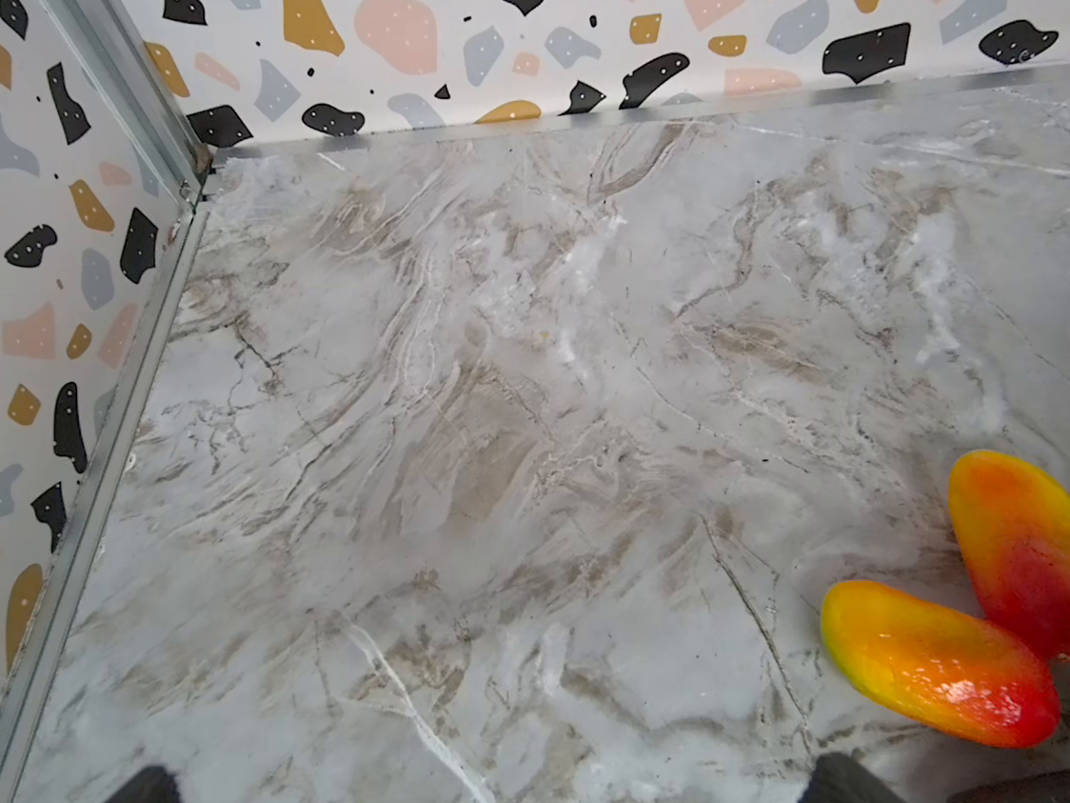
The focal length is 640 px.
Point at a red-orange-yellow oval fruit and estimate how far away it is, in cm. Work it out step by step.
Position in the image: (943, 667)
Endpoints: (920, 721), (958, 612)
Apparent size = √((958 − 920)² + (721 − 612)²) = 115 px
Physical size ≈ 4.1 cm
Depth = focal length × physical size ÷ apparent size = 640 × 4.1 ÷ 115 = 22.8 cm
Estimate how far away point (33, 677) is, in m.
0.372
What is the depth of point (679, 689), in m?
0.281
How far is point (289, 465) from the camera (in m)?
0.361
